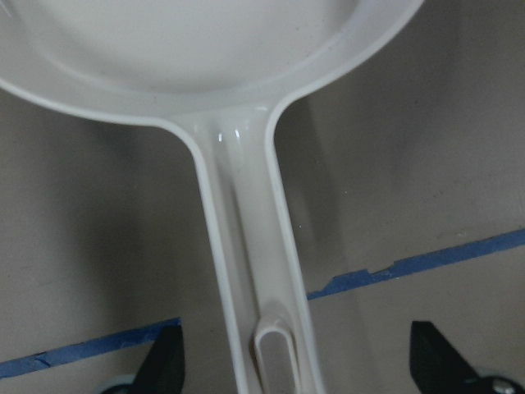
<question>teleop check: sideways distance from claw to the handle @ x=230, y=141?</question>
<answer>Left: 2.5 cm.</answer>
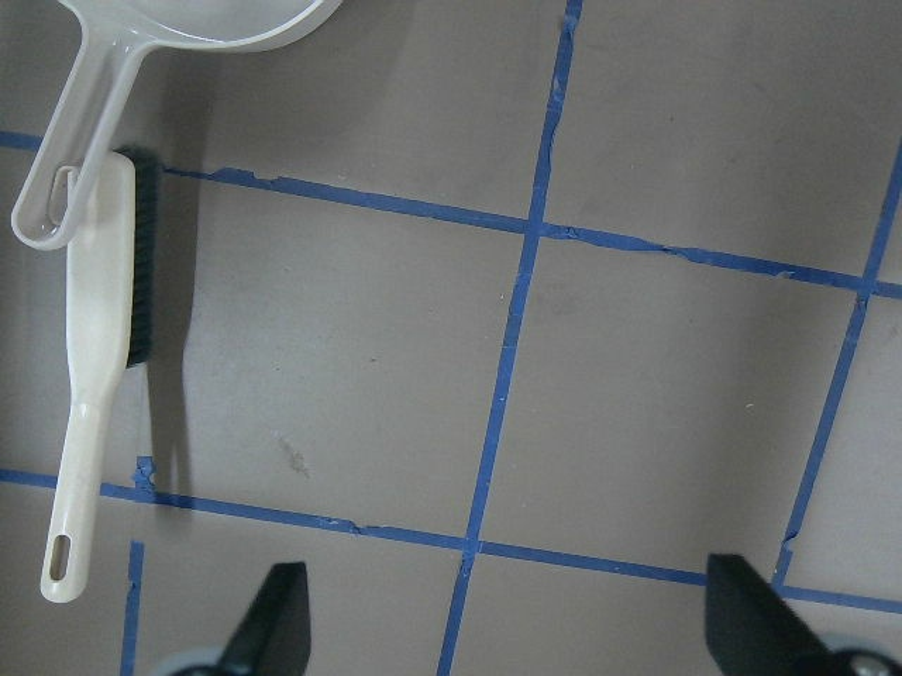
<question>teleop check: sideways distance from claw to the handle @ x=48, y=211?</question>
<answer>Left: 23.9 cm.</answer>
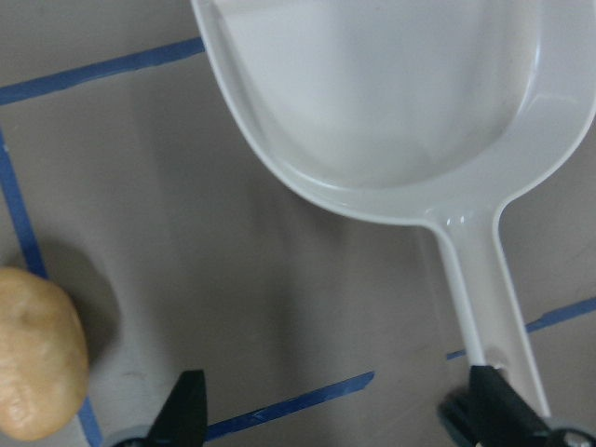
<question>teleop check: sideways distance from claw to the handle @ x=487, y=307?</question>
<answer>Right: 8.5 cm.</answer>
